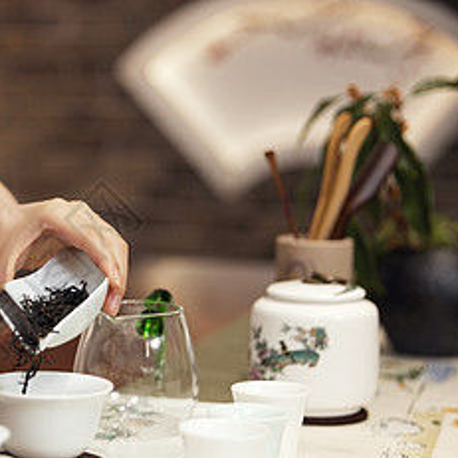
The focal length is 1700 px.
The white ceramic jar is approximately 0.10 metres in width.
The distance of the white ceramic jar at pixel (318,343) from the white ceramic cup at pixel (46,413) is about 0.36 metres.
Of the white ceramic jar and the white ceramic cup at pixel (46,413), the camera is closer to the white ceramic cup.
